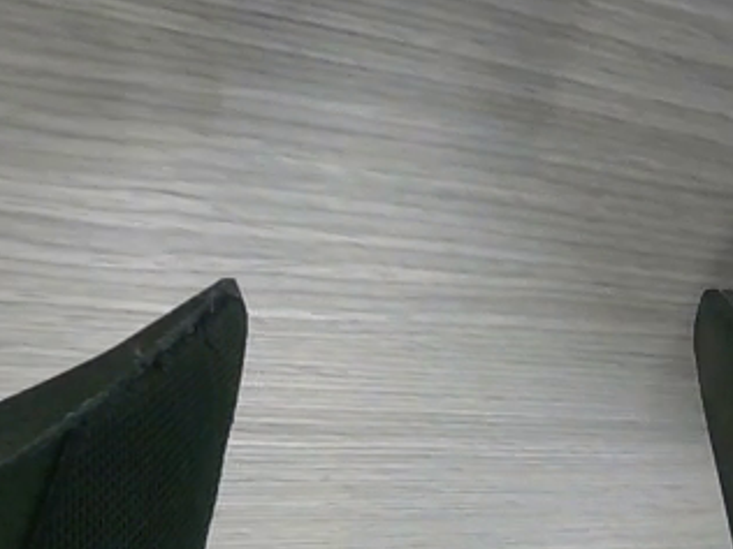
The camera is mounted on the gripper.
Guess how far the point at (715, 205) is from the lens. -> 222 mm
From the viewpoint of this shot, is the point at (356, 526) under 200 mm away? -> no
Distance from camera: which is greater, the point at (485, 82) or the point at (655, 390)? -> the point at (655, 390)
